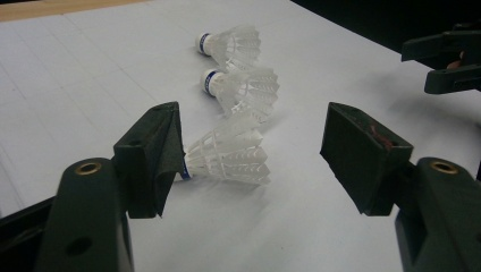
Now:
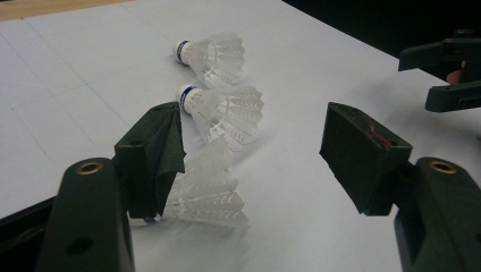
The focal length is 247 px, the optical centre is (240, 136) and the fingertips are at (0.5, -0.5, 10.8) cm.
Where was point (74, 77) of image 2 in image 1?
[110, 63]
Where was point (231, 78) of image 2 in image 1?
[248, 67]
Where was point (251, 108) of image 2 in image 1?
[267, 90]
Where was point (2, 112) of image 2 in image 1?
[54, 90]
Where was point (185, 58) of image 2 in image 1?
[207, 48]
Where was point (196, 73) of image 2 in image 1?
[217, 62]
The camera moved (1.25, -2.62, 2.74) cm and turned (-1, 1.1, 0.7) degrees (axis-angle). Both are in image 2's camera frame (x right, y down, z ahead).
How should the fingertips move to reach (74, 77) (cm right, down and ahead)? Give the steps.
In image 1: (110, 63)
Lens distortion: small
Without the rotation = (110, 63) rotated by (1, -1.1, -0.7) degrees = (102, 59)
Parallax in x = 102 - 74 = 28 px
Pixels from centre = 102 - 240 = -138 px
Depth = (focal length · move right - pixels from centre · move ahead) / parallax = (247 · 1.25 - (-138) · 2.74) / 28 = (308.75 - (-378.12)) / 28 = 686.87 / 28 = 24.5 cm
Right of the camera ≈ -16.7 cm
Down from the camera ≈ -5.9 cm
Offset = (right, down, depth) - fingertips = (-16.7, -5.9, 24.5) - (0.5, -0.5, 10.8) = (-17.2, -5.4, 13.7) cm
Is that point where the fingertips would close? no
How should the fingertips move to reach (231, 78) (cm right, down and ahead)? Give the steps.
In image 1: (248, 67)
Lens distortion: small
Without the rotation = (248, 67) rotated by (1, -1.1, -0.7) degrees = (242, 62)
Parallax in y = 62 - 78 = -16 px
Pixels from centre = 62 - 136 = -74 px
Depth = (focal length · move down - pixels from centre · move ahead) / parallax = (247 · (-2.62) - (-74) · 2.74) / (-16) = (-647.14 - (-202.76)) / (-16) = -444.38 / (-16) = 27.8 cm
Right of the camera = (x - centre x) · depth / focal length = (231 - 240) · 27.8 / 247 = -1.0 cm
Down from the camera = (y - centre y) · depth / focal length = (78 - 136) · 27.8 / 247 = -6.5 cm
Offset = (right, down, depth) - fingertips = (-1.0, -6.5, 27.8) - (0.5, -0.5, 10.8) = (-1.5, -6.0, 17.0) cm
Is that point where the fingertips would close? no
